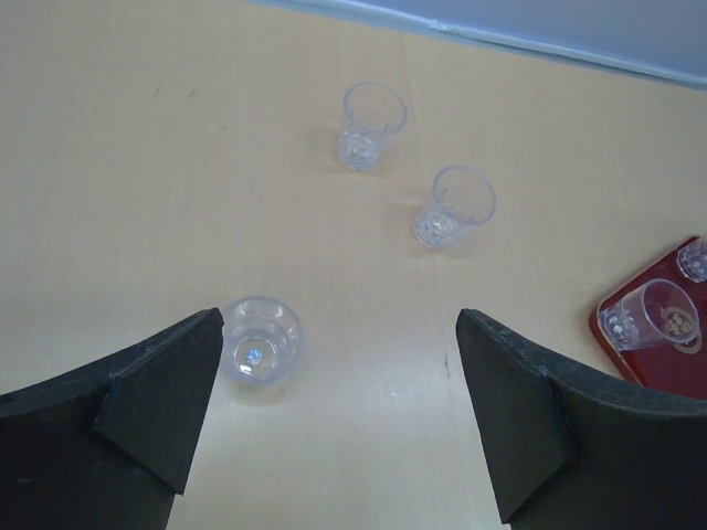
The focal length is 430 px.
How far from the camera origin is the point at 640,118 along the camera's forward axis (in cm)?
63.6

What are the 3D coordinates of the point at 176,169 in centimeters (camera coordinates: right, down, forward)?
(-17.4, -9.8, 41.4)

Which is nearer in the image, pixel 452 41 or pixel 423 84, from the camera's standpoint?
pixel 423 84

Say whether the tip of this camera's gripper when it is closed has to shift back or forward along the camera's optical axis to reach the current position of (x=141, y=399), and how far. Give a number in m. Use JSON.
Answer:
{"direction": "back", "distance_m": 0.054}

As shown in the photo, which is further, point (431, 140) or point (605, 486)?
point (431, 140)

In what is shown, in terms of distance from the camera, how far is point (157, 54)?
46.1cm

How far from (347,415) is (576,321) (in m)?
0.273

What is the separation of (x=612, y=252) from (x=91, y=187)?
22.30 inches

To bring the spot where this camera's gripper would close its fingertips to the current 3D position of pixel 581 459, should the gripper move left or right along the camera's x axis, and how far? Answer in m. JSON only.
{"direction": "right", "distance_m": 0.043}

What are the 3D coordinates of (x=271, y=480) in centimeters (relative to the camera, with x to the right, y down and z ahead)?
(-6.6, 16.3, 33.4)

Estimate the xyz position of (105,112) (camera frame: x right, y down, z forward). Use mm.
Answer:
(-246, -156, 419)

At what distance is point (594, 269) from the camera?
49.9cm

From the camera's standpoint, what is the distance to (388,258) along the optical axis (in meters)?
0.435

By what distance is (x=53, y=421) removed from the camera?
2.68 inches

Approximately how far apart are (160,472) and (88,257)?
0.320 m

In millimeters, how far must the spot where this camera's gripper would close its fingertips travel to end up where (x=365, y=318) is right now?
257

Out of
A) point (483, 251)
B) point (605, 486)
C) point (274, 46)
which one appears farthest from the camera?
point (274, 46)

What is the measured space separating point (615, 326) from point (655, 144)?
0.346 metres

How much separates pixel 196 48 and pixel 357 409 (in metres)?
0.423

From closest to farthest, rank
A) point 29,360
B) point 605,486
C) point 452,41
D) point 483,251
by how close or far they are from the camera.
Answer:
1. point 605,486
2. point 29,360
3. point 483,251
4. point 452,41

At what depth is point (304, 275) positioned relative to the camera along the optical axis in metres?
0.406

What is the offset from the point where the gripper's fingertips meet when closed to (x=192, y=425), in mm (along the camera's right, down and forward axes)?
(-41, 28, -26)

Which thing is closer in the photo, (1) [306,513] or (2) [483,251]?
(1) [306,513]

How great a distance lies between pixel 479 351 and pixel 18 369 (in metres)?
0.350

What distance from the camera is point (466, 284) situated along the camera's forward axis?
447mm

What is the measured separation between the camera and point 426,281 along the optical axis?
43.7cm

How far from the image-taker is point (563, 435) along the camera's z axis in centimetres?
7.7
